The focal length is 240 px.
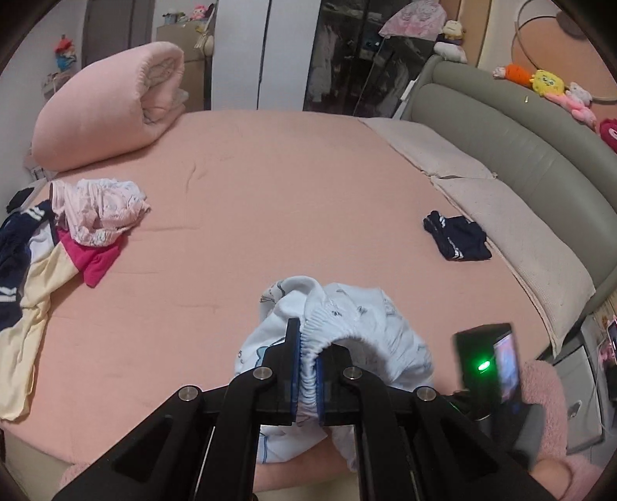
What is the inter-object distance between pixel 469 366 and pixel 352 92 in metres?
2.375

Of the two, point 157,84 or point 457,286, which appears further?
point 157,84

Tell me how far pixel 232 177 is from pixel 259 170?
0.080 metres

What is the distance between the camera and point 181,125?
864 millimetres

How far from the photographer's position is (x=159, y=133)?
72.8 centimetres

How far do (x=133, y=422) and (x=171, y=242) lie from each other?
30.9 centimetres

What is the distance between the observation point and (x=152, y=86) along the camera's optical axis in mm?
660

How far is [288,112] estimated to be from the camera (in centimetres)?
111.7

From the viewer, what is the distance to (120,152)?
60.1 centimetres

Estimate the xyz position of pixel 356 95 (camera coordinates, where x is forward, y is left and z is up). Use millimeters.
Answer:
(1899, -450, 1470)

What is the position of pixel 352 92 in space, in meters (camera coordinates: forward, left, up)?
(1.872, -0.406, 1.485)

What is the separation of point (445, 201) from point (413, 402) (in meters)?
0.758

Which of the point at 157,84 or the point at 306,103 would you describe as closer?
the point at 157,84

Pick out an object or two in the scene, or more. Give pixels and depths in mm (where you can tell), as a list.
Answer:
- rolled pink duvet (110, 114)
- beige pillows (504, 215): 592 mm
- bed (270, 199): 519 mm
- grey-green headboard (524, 133)

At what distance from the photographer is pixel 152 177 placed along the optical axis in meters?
0.538

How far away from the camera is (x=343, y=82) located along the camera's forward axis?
1792 millimetres

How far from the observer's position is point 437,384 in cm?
27.3

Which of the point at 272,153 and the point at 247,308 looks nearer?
the point at 247,308
